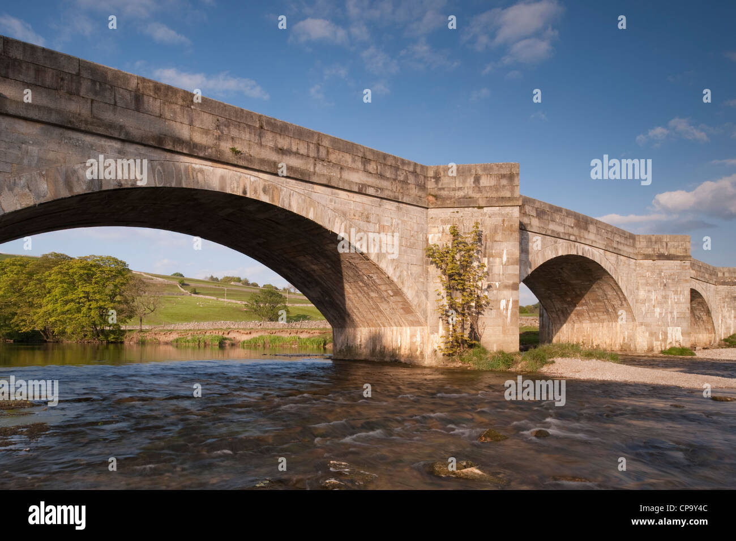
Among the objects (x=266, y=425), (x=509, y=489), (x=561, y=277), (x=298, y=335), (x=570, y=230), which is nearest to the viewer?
(x=509, y=489)

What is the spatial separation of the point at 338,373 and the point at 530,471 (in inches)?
412

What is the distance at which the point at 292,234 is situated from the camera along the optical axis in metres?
14.3

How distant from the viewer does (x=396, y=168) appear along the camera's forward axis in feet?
50.7

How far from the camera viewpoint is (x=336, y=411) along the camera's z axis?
8750 millimetres

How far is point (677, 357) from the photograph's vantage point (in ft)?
80.7

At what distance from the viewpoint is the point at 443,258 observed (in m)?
15.9

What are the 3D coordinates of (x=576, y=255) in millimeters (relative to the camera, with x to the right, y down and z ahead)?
(9398, -689, 21719)

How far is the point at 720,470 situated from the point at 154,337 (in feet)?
138

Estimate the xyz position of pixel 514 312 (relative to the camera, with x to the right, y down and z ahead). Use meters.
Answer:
(4.81, 1.39, 15.79)

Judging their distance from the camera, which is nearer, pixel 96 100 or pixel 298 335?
pixel 96 100

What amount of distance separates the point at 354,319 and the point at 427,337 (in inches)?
158

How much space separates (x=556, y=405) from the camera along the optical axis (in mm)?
9484

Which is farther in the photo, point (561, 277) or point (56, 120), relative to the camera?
point (561, 277)

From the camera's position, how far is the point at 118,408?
9.18 metres

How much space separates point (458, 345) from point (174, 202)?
951cm

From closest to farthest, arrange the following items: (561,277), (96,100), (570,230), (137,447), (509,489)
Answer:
(509,489), (137,447), (96,100), (570,230), (561,277)

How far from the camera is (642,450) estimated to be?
6273 mm

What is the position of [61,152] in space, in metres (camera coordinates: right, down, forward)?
(-5.43, -2.09, 8.54)

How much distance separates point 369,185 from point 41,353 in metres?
23.3

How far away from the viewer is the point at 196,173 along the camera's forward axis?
10539mm

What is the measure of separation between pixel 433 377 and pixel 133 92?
395 inches
